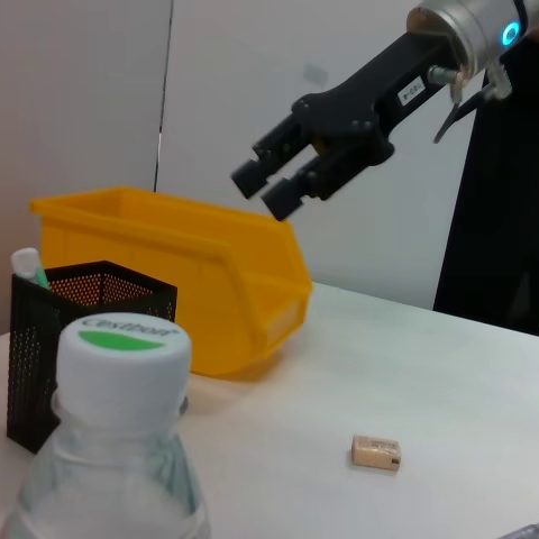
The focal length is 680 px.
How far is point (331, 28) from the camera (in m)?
0.832
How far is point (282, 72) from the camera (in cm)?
85.7
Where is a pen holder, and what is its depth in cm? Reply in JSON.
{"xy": [97, 286], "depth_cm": 46.7}
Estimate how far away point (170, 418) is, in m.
0.166
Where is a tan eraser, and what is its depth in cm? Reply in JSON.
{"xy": [368, 451], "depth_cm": 46.5}
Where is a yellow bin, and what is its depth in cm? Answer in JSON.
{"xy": [234, 264], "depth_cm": 51.5}
